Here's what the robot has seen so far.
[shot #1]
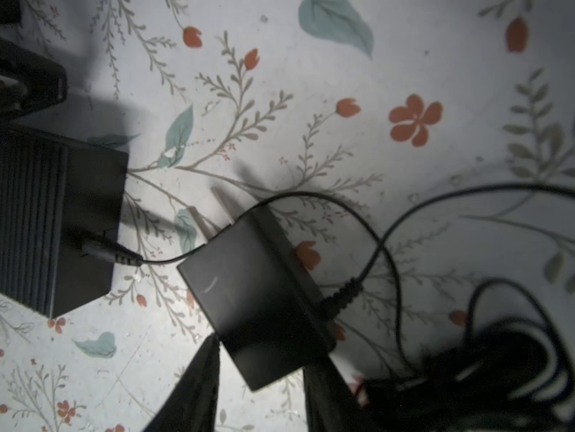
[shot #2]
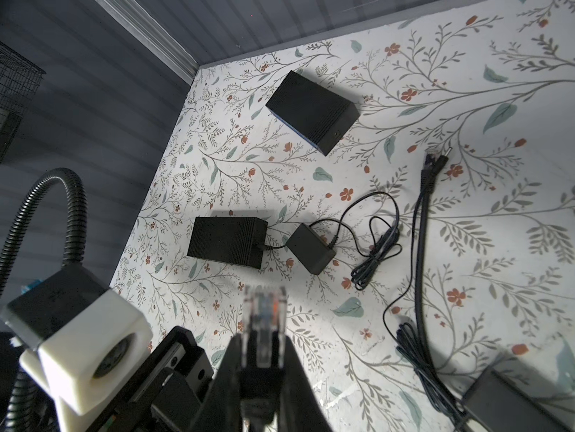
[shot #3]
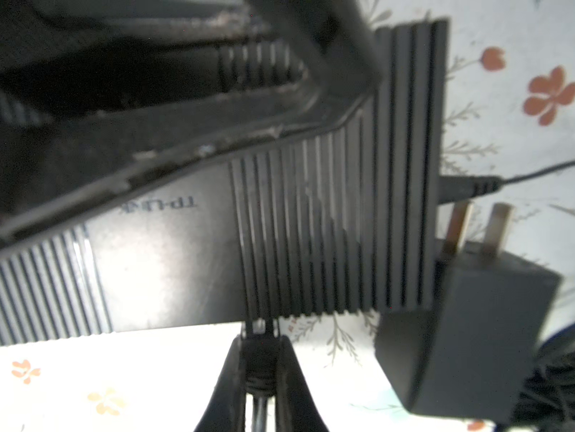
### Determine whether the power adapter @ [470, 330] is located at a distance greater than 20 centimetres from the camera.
No

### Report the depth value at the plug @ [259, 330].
About 8.7 centimetres

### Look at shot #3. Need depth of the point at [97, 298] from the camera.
About 5.6 centimetres

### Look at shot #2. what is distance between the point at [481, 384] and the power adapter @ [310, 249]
About 16.7 centimetres

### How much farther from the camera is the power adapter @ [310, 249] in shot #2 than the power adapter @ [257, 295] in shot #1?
21.3 centimetres

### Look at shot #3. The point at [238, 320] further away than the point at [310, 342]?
No

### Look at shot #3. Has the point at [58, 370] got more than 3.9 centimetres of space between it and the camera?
Yes

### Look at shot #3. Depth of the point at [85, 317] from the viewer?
About 5.6 centimetres

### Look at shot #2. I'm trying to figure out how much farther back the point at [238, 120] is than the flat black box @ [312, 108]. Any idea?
About 12.5 centimetres

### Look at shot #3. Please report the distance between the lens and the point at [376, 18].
About 7.7 centimetres

